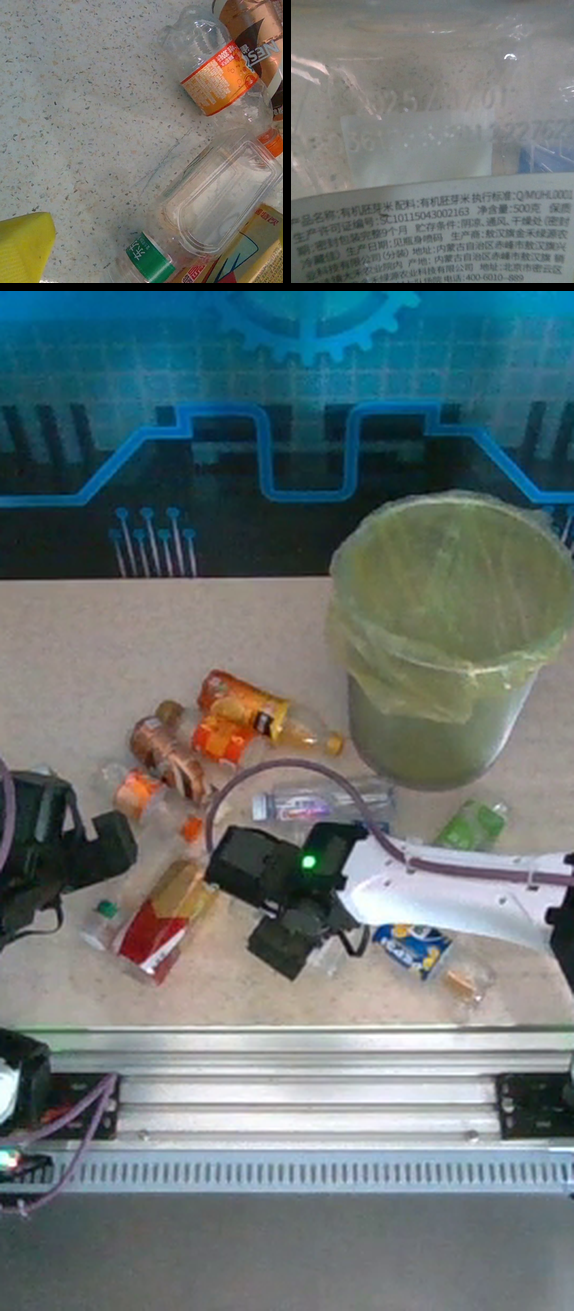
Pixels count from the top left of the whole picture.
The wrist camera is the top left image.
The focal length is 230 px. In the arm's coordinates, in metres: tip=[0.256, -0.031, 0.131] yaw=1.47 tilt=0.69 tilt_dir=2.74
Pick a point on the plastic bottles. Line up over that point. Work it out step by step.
Plastic bottles: at (222, 194)
Where the gripper would land: (134, 202)
Gap right in the picture ≈ 0.059 m
Gap up in the picture ≈ 0.009 m
Picture right, in the arm's axes = (cos(yaw), sin(yaw)) = (cos(1.47), sin(1.47)) = (0.101, 0.995)
Picture up, in the arm's axes = (-sin(yaw), cos(yaw)) = (-0.995, 0.101)
Move = gap right · picture right + gap up · picture up = 0.059 · (0.101, 0.995) + 0.009 · (-0.995, 0.101) = (-0.003, 0.060) m
New position = tip + move = (0.256, -0.031) + (-0.003, 0.060) = (0.253, 0.029) m
Length of the move = √((-0.003)² + 0.060²) = 0.060 m
Lined up before moving (within 0.02 m)? 0.060 ≥ 0.02, so no
